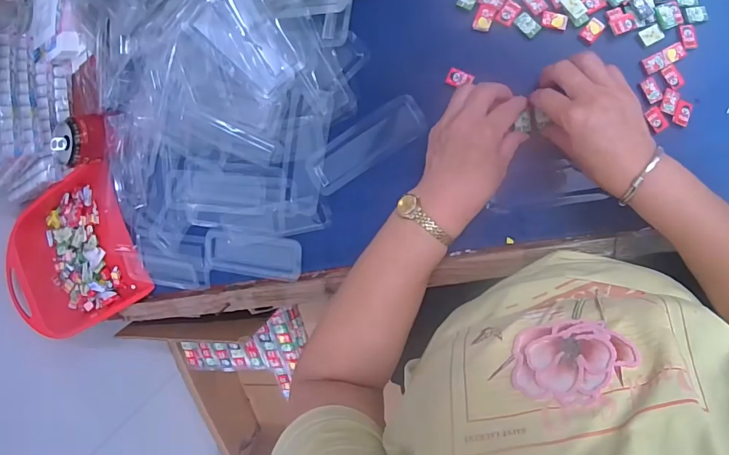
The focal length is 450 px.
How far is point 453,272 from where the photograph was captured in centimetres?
45.8

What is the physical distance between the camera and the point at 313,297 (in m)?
0.522

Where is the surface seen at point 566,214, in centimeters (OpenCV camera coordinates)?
(20.4, -1.5, 42.6)

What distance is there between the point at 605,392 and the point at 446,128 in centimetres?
26.2

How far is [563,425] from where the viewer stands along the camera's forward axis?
0.666 feet

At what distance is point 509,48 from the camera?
1.328 feet

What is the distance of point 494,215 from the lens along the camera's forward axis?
0.455m

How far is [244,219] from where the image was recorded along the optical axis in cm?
52.4

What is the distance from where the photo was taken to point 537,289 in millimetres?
349

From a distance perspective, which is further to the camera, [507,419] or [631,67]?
[631,67]

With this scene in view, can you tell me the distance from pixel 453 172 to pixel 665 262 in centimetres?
24.3

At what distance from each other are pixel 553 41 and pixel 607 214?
0.619ft

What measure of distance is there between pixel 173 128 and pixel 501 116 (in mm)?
404

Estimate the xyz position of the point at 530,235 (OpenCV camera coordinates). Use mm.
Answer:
(171, 8, 444)

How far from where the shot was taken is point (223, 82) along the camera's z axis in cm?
46.7

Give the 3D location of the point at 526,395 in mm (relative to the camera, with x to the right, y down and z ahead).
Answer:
(88, 96, 229)

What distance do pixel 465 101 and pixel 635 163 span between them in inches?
6.32

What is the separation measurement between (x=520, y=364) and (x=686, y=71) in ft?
1.143

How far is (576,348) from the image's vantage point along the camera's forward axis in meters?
0.237
